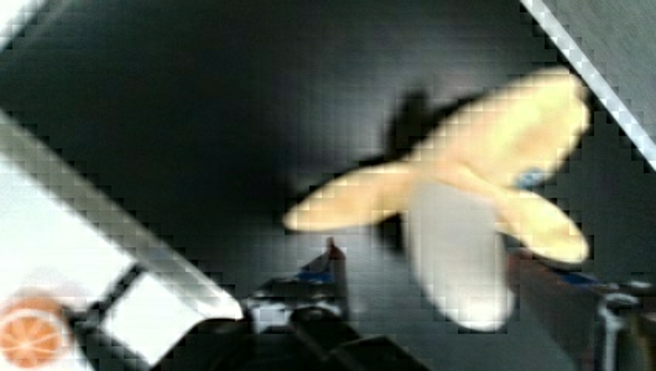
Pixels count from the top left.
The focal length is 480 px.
The point at [317, 336] vs the point at [597, 351], which is nearer the lens?
point at [317, 336]

What is the depth value of the point at [625, 340], in centimetres? Digits only.
10.7

Does the point at [192, 337] lie farther from the camera than the point at [585, 350]? Yes or no?
no

Are the camera and the point at [338, 300] separated by more than 7 centimetres? Yes or no?
yes

Guess how far the point at [260, 334] is from the lens. Use centimetres. Digits only.
10.5

